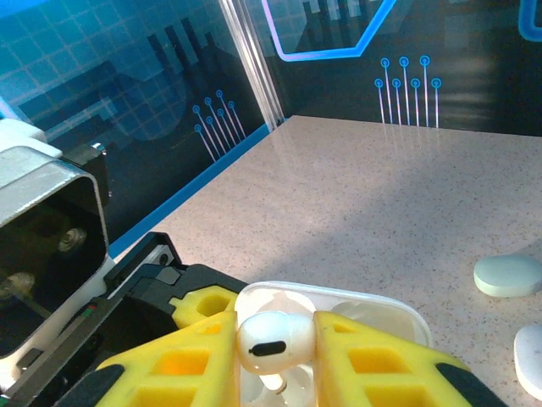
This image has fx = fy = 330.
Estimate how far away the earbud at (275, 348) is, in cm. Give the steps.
True size ≈ 1.5 cm
Endpoints: (274, 311), (277, 373)
Apparent size = √((277 − 274)² + (373 − 311)²) = 62 px
Distance from the camera = focal length × true size ÷ apparent size = 330 × 1.5 ÷ 62 = 8.0 cm
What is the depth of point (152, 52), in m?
0.668
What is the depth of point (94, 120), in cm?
62.8
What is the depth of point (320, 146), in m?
0.703
